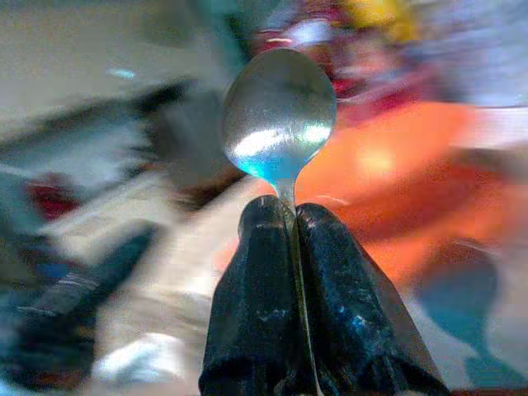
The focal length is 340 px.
Q: Checking: how far is the metal spoon from my camera right now?
A. 12 cm
B. 7 cm
C. 4 cm
D. 2 cm
A: A. 12 cm
Q: Does the metal spoon fit in 7.4 cm of space side to side?
A. No
B. Yes
A: B. Yes
